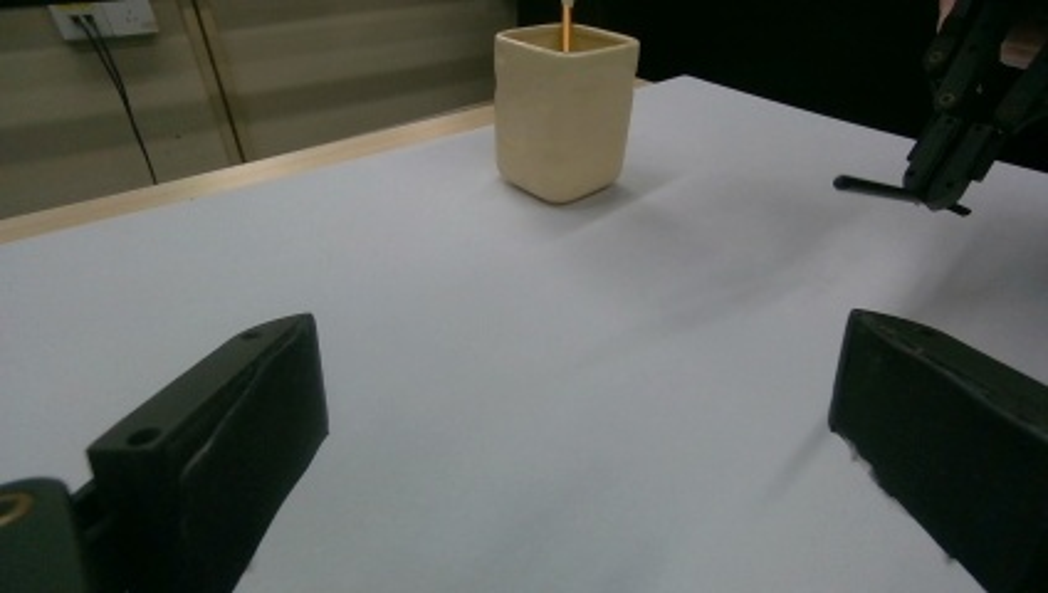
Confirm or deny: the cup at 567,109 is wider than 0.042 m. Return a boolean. true
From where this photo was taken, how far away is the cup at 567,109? roughly 0.358 m
